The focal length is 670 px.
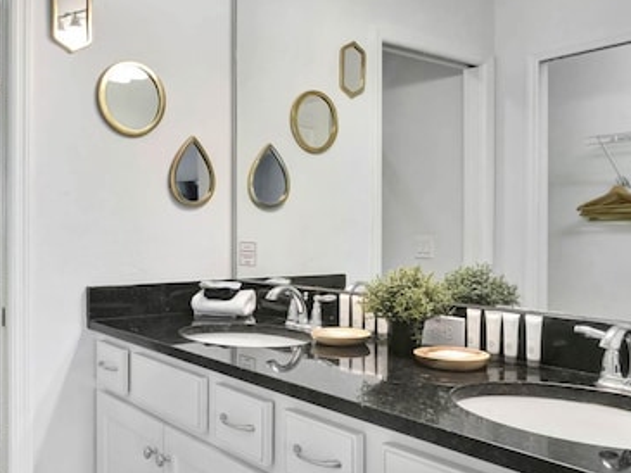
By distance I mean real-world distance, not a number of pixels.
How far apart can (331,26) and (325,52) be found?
0.28ft

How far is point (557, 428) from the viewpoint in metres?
1.33

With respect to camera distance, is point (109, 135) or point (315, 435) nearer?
point (315, 435)

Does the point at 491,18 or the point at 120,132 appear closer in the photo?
the point at 491,18

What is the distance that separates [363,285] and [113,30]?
1.20 meters

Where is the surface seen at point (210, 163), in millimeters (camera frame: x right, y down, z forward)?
(-397, -276, 2490)

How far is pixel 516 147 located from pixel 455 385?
660mm

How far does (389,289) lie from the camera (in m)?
1.75

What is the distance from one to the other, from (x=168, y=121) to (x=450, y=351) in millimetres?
1306

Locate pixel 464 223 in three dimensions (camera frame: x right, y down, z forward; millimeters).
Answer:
(388, -36, 1851)

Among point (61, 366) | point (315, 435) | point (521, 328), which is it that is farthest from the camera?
point (61, 366)

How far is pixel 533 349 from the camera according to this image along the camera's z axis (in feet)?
5.36

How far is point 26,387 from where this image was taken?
2.05m

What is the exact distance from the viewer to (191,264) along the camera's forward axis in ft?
8.03

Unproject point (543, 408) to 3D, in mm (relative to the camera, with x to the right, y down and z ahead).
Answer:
(434, 330, 1380)

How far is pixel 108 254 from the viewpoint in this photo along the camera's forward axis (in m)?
2.22

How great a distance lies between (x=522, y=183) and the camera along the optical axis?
5.62ft

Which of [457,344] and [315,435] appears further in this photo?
[457,344]

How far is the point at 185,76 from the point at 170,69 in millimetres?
69

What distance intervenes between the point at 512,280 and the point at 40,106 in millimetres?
1487

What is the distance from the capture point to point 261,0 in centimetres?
245

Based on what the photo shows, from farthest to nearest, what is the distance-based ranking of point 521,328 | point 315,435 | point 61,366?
point 61,366, point 521,328, point 315,435

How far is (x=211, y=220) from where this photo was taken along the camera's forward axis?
250 cm
